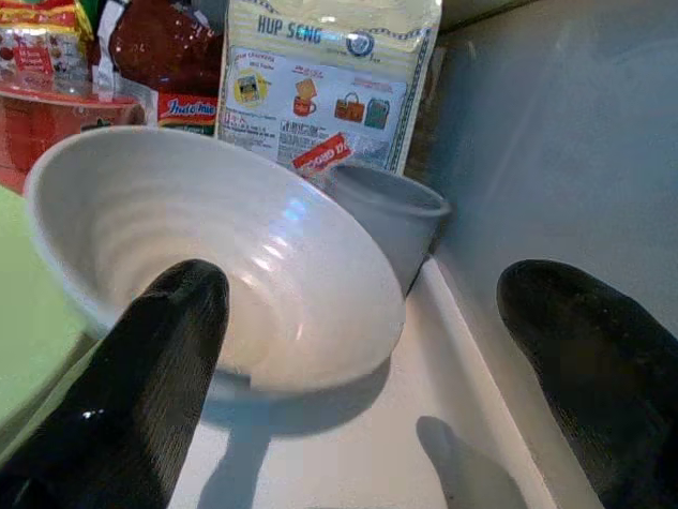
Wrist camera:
Point (315, 79) is at a depth of 0.303 meters.
The distance from the camera to point (607, 344) is 0.069 meters.
The depth of point (566, 390) is 0.082 meters.
Measured from the camera, point (342, 278) sits behind point (333, 473) by 0.067 meters.
Along the camera's viewing axis, point (114, 222) is 0.186 meters out.
The actual distance between point (333, 473) and point (315, 79) is close to 0.249 meters.
The distance from the camera to point (378, 479) is 0.169 meters.
